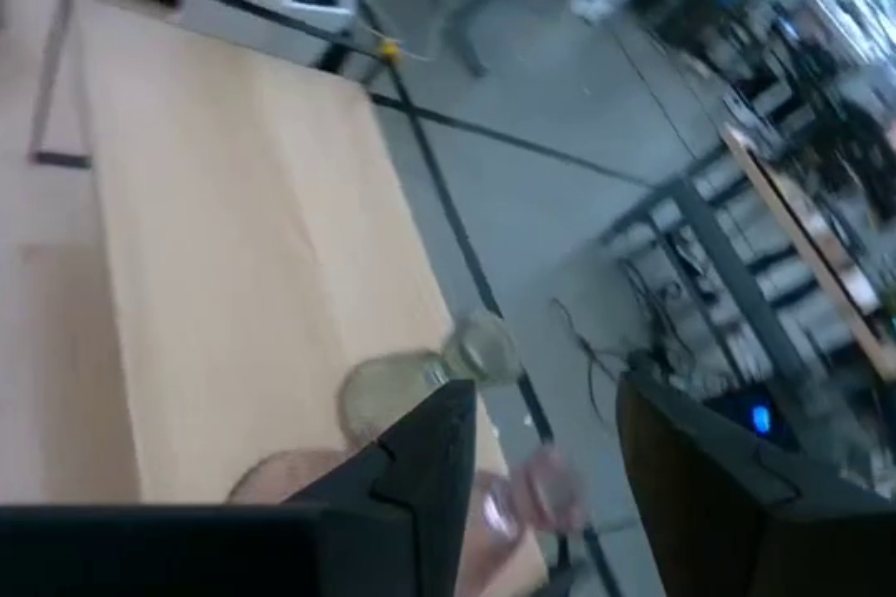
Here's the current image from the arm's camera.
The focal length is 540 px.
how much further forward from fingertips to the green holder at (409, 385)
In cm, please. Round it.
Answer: Roughly 15cm.
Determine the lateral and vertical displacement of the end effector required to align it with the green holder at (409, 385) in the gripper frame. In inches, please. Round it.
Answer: Left by 2in; down by 3in.
